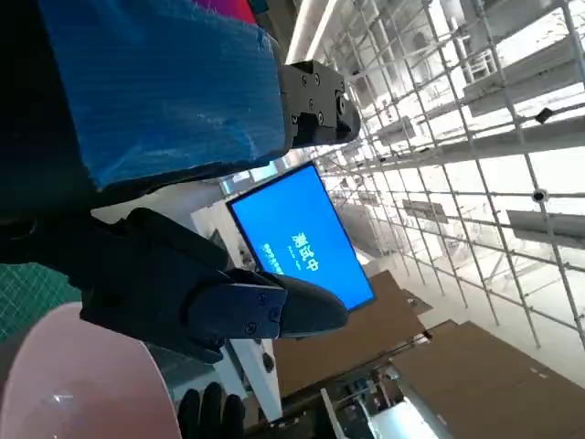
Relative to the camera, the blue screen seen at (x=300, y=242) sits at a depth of 136 centimetres.
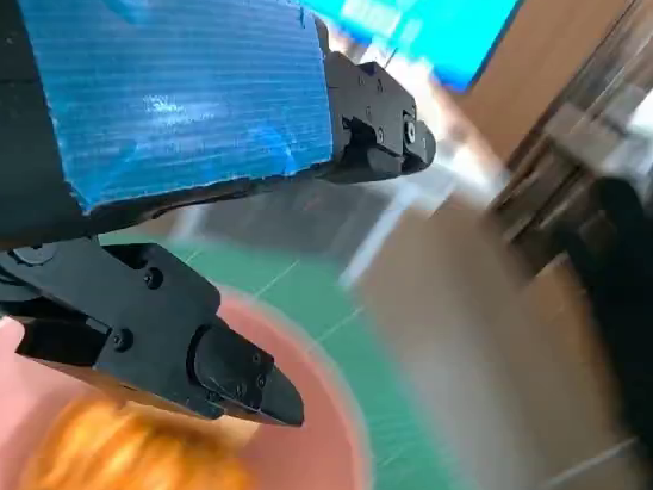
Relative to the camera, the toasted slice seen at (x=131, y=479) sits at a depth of 23 centimetres.
